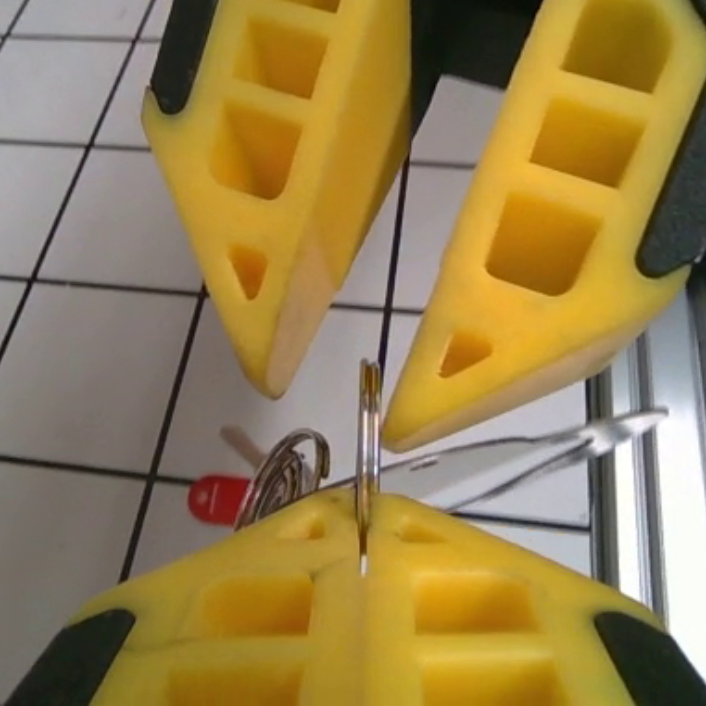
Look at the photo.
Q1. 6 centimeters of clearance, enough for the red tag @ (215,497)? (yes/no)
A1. yes

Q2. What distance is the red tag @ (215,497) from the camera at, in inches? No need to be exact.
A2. 13

